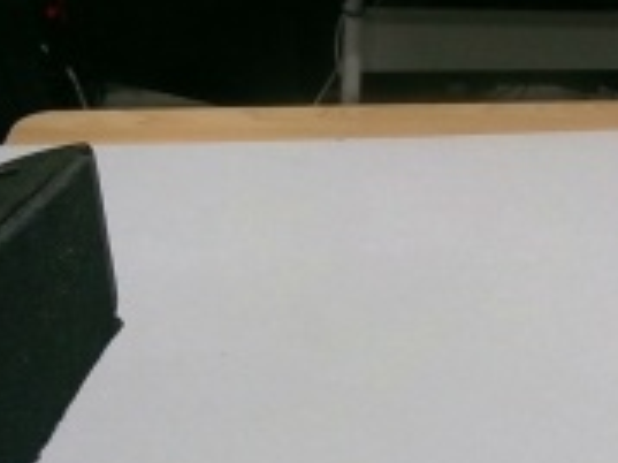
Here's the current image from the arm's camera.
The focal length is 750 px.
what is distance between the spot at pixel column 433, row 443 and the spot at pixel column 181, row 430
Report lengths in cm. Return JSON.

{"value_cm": 8.3}

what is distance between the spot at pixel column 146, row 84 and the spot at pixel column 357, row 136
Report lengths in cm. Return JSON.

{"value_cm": 191.0}

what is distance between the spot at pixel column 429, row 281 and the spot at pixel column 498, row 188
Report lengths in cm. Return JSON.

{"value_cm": 10.2}

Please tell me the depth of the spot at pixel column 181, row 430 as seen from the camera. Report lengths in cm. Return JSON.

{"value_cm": 25.4}

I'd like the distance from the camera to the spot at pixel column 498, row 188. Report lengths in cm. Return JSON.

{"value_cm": 40.2}

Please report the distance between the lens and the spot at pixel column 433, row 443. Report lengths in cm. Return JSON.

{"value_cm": 24.6}

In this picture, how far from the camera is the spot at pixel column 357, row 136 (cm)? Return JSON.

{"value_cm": 47.8}

